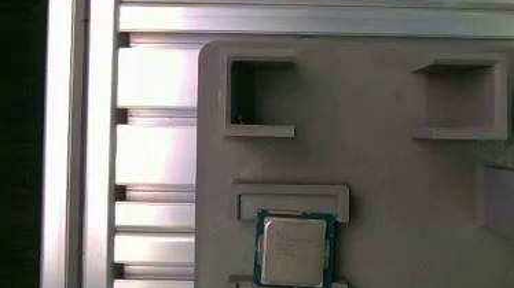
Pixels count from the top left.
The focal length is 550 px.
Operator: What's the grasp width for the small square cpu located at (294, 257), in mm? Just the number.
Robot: 37
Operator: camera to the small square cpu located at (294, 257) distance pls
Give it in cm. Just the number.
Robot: 25.9
